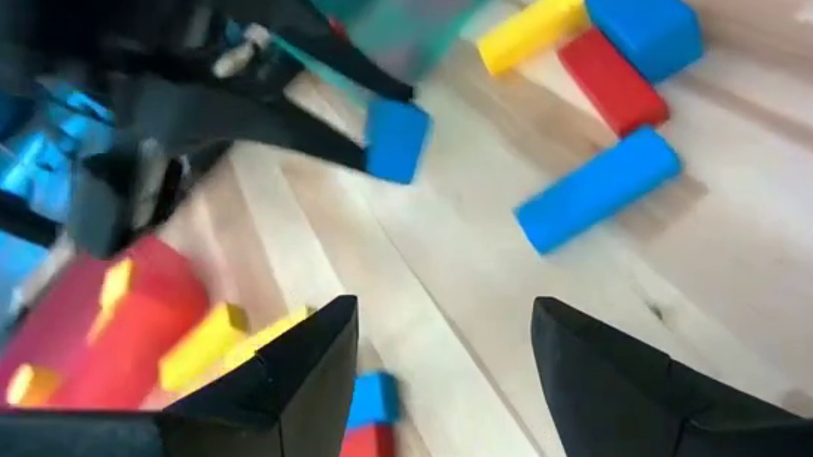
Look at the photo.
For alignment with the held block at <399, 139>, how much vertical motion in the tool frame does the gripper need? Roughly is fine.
Up by 3 centimetres.
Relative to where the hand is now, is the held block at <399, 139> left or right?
Left.
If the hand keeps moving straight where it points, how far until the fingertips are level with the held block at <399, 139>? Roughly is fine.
~6 centimetres.
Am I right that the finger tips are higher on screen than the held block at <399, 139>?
No.
